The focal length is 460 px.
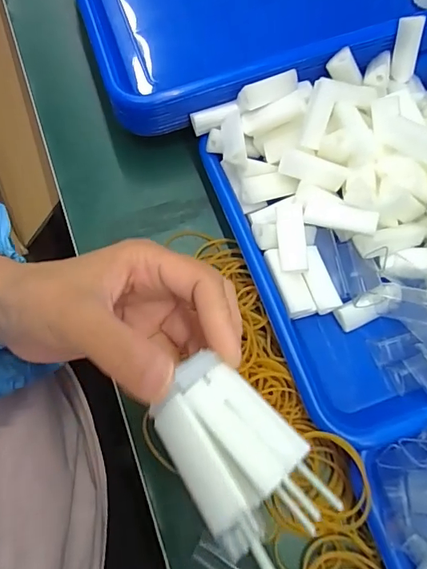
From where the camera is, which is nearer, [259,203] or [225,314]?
[225,314]

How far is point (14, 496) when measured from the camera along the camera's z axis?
30.5 centimetres

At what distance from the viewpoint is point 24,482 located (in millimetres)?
317

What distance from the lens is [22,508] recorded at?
0.309 meters

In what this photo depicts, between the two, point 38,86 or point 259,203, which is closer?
point 259,203

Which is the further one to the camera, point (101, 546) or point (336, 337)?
point (101, 546)

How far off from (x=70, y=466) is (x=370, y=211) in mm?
285

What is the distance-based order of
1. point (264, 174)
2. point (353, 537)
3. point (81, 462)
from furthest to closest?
point (81, 462)
point (264, 174)
point (353, 537)

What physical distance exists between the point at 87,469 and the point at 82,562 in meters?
0.065

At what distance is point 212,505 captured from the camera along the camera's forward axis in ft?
0.591

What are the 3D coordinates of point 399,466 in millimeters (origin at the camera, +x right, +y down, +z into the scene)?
(110, 105, 310)

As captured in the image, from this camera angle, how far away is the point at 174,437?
0.631ft

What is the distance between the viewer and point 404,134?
0.299 meters

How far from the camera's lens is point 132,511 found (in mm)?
562

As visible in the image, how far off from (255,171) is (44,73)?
23.5 cm

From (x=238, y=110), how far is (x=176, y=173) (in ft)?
0.266

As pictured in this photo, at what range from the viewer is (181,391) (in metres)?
0.193

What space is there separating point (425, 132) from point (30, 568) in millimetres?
364

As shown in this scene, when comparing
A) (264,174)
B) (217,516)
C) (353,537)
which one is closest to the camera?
(217,516)

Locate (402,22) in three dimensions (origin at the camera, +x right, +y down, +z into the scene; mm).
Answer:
(140, -196, 321)

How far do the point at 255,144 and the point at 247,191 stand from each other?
4.6 centimetres

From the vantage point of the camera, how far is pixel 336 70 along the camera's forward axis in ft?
1.061

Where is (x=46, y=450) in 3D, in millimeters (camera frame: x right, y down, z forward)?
(-121, 113, 341)
